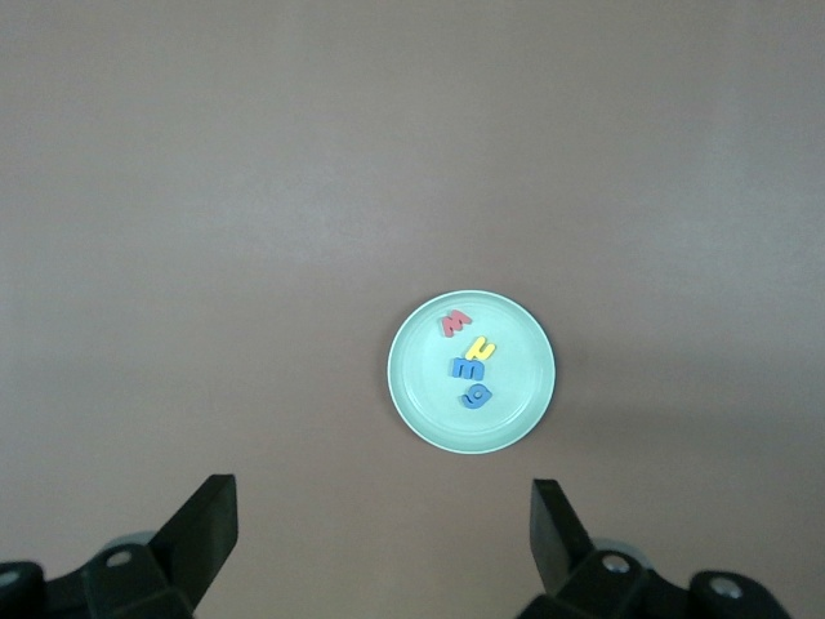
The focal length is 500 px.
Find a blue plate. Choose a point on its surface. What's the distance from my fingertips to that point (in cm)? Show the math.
Where the fingertips would meet: at (385, 504), depth ≈ 16.4 cm
Blue plate: at (473, 405), depth ≈ 61.9 cm
Ahead = object depth − fingertip depth = 61.9 − 16.4 = 45.5 cm
Right of the fingertips ≈ 8.1 cm
Down from the fingertips ≈ 5.0 cm
Distance = √(ahead² + right² + down²) = √(45.5² + 8.1² + 5.0²) = 46.5 cm
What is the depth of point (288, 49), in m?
0.609
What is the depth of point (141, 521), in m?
0.681
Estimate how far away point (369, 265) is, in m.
0.624
